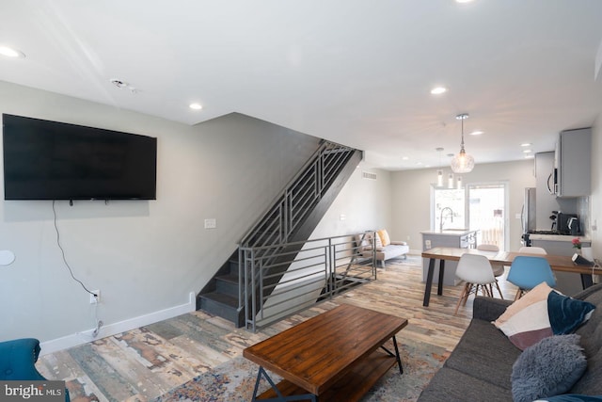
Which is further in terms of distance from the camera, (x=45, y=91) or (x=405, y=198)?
(x=405, y=198)

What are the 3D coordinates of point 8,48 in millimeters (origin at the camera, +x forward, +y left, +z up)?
(2082, 2059, 1074)

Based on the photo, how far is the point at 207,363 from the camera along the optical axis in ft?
8.79

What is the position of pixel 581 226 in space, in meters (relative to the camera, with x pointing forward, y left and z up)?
(4.93, -4.68, -0.42)

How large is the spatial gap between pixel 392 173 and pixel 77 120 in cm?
818

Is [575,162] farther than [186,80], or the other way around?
[575,162]

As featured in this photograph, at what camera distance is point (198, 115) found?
3.54 metres

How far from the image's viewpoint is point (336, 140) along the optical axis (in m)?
4.97

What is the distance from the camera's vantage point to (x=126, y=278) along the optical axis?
3375 millimetres

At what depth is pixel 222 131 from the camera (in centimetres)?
438

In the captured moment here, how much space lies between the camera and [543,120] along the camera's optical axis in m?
3.84

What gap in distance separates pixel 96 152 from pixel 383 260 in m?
5.75

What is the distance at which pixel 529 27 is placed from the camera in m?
1.83

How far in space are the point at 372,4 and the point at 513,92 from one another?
210 cm

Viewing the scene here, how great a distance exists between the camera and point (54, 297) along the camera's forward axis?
2.88 metres

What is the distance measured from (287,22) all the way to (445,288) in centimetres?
490

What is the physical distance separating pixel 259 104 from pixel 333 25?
4.88 ft

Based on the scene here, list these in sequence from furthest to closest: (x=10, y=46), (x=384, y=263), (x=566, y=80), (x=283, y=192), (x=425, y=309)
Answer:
(x=384, y=263) > (x=283, y=192) > (x=425, y=309) > (x=566, y=80) > (x=10, y=46)

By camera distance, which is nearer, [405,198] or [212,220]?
[212,220]

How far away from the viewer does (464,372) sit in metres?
1.76

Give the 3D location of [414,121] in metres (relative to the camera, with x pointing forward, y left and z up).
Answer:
(3.88, -1.49, 1.04)

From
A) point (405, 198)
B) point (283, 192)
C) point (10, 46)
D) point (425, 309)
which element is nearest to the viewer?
point (10, 46)

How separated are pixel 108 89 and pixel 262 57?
1648 mm
